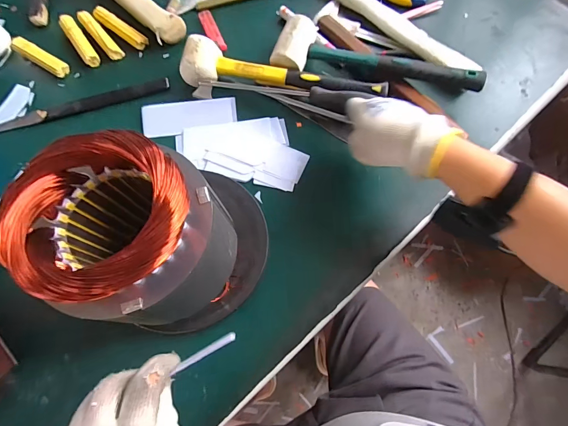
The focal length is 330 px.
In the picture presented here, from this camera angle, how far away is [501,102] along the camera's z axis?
1.483ft

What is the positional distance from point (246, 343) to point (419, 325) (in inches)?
34.45

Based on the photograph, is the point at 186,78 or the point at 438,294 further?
the point at 438,294

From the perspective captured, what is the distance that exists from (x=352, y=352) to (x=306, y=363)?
0.535m

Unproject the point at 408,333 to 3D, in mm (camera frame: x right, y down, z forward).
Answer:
(219, 212, 539)

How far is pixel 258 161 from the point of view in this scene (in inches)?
17.47

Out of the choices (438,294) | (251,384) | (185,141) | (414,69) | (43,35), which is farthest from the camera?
(438,294)

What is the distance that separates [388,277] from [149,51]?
0.943 metres

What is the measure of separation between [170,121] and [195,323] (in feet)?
0.917

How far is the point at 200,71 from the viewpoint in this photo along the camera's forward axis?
46.1 cm

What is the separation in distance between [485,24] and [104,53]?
594 mm

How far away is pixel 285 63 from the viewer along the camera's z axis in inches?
18.27

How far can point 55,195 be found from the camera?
0.281 metres

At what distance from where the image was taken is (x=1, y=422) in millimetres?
356

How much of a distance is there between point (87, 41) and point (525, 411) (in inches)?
56.19

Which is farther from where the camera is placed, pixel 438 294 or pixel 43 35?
pixel 438 294

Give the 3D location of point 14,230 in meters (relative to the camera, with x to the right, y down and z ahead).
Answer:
(-0.186, 0.013, 0.247)

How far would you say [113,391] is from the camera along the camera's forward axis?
22.8 cm

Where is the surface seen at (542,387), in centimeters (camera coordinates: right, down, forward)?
(80.0, 54.0, 90.7)

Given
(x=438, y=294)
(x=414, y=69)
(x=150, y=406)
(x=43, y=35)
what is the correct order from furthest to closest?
1. (x=438, y=294)
2. (x=43, y=35)
3. (x=414, y=69)
4. (x=150, y=406)

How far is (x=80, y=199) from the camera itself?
298 mm

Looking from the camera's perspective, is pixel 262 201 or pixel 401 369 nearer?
pixel 262 201

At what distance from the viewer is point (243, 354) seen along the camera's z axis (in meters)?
0.375
